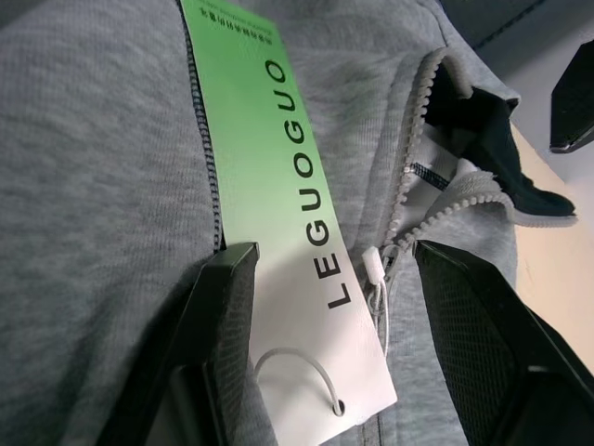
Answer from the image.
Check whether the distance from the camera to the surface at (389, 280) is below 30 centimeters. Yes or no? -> yes
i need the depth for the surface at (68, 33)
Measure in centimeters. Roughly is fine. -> 8
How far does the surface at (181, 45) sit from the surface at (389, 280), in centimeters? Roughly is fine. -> 10
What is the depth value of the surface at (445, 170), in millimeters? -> 182
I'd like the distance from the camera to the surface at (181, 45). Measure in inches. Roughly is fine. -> 4
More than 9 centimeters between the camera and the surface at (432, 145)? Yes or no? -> yes
